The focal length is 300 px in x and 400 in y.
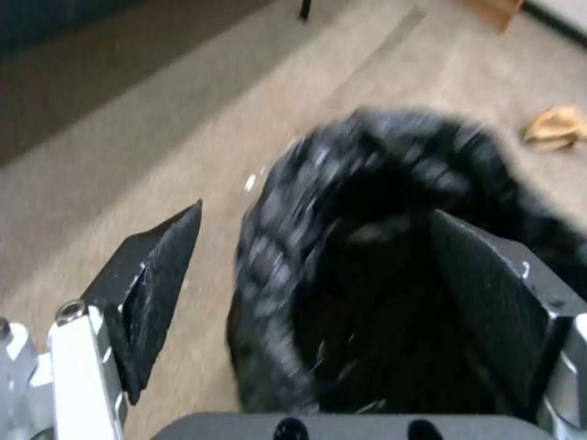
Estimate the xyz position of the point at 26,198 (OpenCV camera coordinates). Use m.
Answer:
(-0.382, -0.021, 0.423)

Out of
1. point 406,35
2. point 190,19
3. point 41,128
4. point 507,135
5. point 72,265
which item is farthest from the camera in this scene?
point 406,35

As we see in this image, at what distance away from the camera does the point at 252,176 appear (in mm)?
540

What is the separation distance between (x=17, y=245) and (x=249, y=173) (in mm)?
335

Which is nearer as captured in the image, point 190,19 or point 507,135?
point 190,19

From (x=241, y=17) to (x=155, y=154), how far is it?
41.8 cm

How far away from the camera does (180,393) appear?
365mm

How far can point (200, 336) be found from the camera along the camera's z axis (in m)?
0.40

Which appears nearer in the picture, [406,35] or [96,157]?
[96,157]

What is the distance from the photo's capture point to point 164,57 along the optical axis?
24.92 inches

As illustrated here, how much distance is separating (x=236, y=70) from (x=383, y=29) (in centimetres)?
52.2

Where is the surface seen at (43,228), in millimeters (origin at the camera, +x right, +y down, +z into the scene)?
(-347, 11, 410)

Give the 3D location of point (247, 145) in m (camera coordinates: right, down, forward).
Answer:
(-0.087, -0.105, 0.573)

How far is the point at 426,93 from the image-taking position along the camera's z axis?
0.81 metres

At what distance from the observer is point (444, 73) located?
892 millimetres

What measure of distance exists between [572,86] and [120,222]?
1.46m

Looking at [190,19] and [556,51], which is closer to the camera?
[190,19]

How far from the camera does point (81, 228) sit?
422 mm

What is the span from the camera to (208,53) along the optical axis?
672 mm

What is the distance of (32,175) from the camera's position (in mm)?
441

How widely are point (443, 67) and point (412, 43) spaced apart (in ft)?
0.36

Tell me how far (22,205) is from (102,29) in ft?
1.16

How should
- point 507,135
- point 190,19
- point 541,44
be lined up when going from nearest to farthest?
point 190,19
point 507,135
point 541,44
